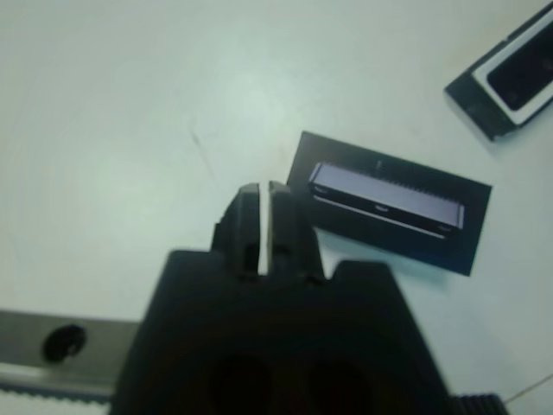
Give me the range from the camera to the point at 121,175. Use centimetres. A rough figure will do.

20 cm.

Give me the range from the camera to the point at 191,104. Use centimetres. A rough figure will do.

20 cm.

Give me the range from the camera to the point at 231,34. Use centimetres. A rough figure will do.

21 cm.

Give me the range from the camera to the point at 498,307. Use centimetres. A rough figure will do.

16 cm.

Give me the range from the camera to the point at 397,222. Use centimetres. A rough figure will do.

15 cm.

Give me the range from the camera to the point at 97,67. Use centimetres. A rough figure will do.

22 cm.

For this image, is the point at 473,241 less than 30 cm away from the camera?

Yes.

